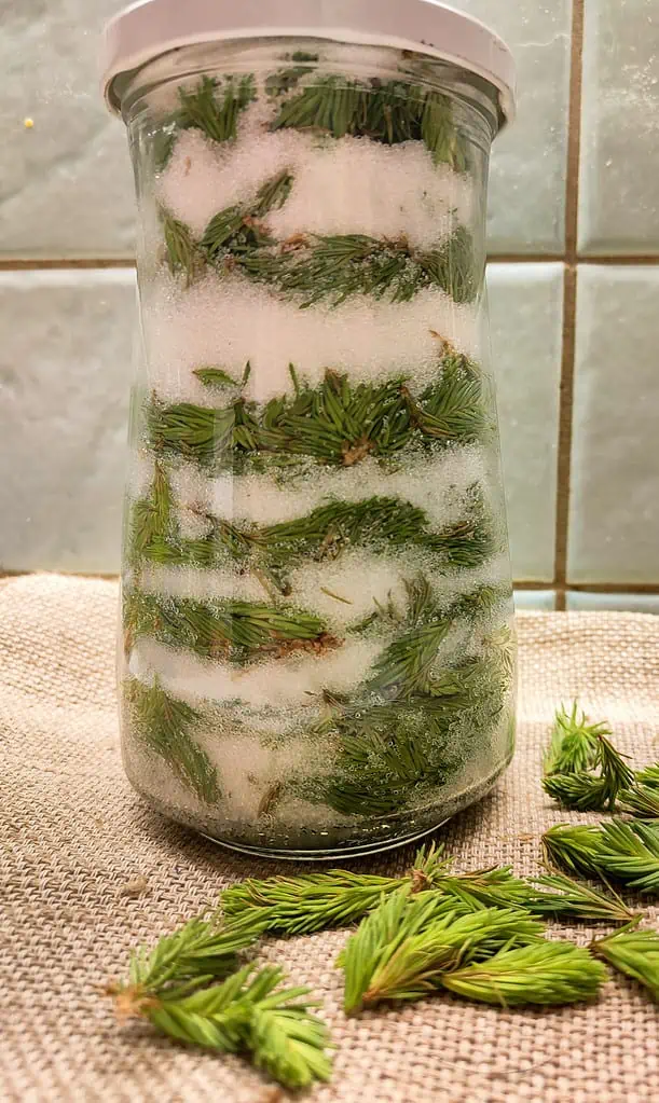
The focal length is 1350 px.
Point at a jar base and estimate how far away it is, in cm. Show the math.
Location: (341, 848)
Endpoints: (162, 814), (490, 791)
Span in pixels = sqrt((490 - 162)**2 + (814 - 791)**2) = 329 px
Physical span ~ 6.1 cm
Depth = focal length * physical span / span in pixels = 1350 * 6.1 / 329 = 25.0 cm
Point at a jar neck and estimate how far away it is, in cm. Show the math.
Location: (316, 63)
Endpoints: (124, 77), (495, 90)
Span in pixels = sqrt((495 - 124)**2 + (90 - 77)**2) = 371 px
Physical span ~ 6.3 cm
Depth = focal length * physical span / span in pixels = 1350 * 6.3 / 371 = 22.9 cm
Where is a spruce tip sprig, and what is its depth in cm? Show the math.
Location: (424, 945)
Endpoints: (344, 970), (527, 915)
Span in pixels = sqrt((527 - 344)**2 + (970 - 915)**2) = 191 px
Physical span ~ 3.0 cm
Depth = focal length * physical span / span in pixels = 1350 * 3.0 / 191 = 21.2 cm
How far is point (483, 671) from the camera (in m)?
0.256
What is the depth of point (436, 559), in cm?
24.3
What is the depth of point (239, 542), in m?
0.236
